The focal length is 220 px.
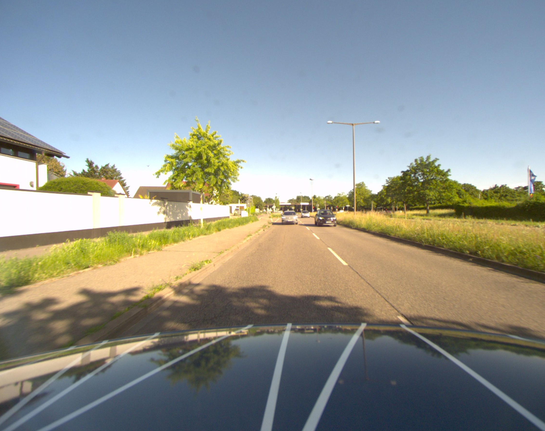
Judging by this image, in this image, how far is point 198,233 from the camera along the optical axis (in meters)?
12.6

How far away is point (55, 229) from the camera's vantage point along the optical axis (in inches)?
351

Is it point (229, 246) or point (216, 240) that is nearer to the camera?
point (229, 246)

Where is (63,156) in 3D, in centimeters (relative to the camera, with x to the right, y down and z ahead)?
(-1335, -380, 1526)

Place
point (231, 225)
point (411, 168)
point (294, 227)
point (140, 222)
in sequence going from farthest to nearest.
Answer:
point (411, 168)
point (294, 227)
point (231, 225)
point (140, 222)

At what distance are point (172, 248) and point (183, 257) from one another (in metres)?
1.71

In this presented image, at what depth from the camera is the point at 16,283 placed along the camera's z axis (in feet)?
14.3

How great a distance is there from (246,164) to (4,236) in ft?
34.3

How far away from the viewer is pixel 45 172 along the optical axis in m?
14.3

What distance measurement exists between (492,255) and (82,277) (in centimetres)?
1078

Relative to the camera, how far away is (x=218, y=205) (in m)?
27.1

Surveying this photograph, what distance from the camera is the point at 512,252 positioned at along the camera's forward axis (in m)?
5.41

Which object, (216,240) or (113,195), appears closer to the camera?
(216,240)

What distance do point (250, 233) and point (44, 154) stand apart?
1266 cm

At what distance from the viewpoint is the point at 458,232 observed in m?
8.26

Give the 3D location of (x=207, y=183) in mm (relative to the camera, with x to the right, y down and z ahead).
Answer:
(-3812, -1900, 13456)

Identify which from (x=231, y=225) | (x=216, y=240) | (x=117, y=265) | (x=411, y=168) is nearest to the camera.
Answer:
(x=117, y=265)

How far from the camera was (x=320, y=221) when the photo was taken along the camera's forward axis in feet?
71.4

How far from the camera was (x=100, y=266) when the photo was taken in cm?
607

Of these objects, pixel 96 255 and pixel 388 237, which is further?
pixel 388 237

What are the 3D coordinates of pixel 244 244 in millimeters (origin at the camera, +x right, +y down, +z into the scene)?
(-1304, 1417, 10931)

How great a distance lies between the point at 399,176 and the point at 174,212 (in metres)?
52.6

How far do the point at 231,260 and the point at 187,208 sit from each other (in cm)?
1297
